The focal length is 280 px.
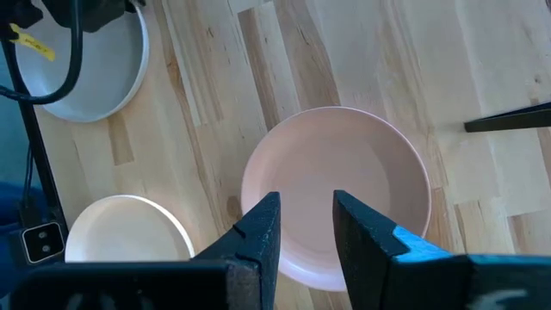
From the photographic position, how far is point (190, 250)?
1.120 ft

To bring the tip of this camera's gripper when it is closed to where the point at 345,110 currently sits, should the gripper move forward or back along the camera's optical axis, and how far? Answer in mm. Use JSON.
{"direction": "forward", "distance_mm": 179}

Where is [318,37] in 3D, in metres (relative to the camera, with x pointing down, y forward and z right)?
(-0.131, 0.310, 0.041)

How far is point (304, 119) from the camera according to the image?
0.990ft

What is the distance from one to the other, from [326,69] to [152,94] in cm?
21.8

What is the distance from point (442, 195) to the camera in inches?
11.74

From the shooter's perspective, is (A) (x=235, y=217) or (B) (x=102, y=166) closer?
(A) (x=235, y=217)

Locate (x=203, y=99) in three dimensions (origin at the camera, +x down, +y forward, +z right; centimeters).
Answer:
(-6.8, 34.1, -9.5)

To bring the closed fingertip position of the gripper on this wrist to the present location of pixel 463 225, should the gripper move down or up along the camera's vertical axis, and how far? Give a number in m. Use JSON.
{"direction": "down", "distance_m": 0.056}

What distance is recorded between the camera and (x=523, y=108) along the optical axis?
278mm

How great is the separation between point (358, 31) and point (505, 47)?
0.145 metres

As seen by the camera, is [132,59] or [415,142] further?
[132,59]

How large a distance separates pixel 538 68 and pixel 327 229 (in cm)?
26.8

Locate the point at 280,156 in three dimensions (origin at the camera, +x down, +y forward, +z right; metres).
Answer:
(0.001, 0.326, -0.001)

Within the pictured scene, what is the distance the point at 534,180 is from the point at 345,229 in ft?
1.000

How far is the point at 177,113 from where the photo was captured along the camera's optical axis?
0.348m

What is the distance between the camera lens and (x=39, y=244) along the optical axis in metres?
0.355

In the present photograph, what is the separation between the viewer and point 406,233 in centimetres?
7.1

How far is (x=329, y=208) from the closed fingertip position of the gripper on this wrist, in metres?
0.221

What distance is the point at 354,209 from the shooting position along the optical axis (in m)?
0.087

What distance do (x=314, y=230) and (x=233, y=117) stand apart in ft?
0.538

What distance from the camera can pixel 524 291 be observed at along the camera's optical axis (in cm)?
3.7

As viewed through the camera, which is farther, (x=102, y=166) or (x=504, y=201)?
(x=102, y=166)

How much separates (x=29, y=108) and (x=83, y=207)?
160 millimetres

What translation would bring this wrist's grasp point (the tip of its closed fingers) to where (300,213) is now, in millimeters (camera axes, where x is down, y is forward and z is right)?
(49, 219, 13)
